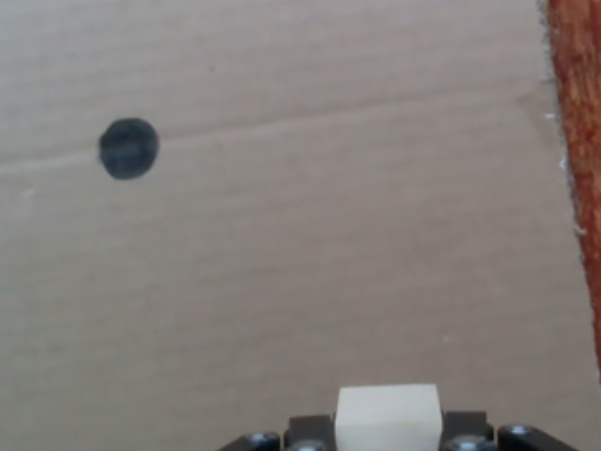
### How much distance separates the camera from the surface at (481, 54)?
29.7 cm

### what is distance of the surface at (305, 47) to the camera
30.1 cm

### What depth does the camera see the surface at (375, 115) at?
30.2 cm

### How far from the camera would you say the surface at (2, 110) is?
31.5 cm

### How far away does the surface at (158, 264) sit from the point where this was shot?
31.4 cm

